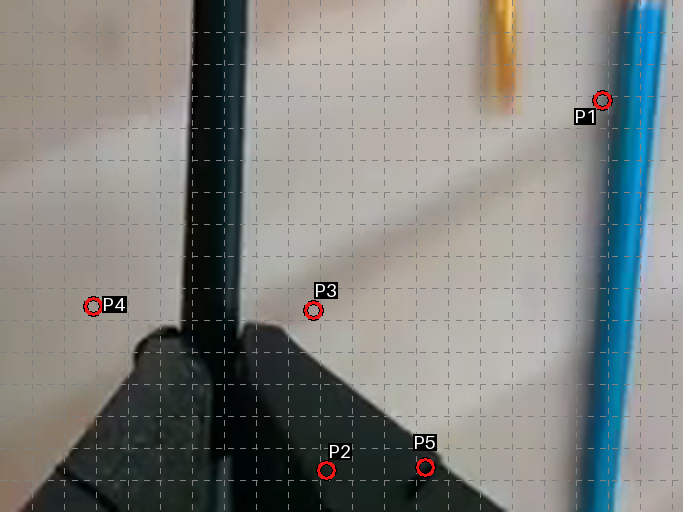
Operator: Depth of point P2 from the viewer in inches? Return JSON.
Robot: {"result_in": 3.0}
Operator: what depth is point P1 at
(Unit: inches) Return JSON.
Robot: {"result_in": 9.8}
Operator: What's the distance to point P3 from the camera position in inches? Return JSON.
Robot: {"result_in": 8.8}
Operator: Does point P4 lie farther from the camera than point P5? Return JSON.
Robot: {"result": true}
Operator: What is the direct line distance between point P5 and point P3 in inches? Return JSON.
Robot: {"result_in": 5.7}
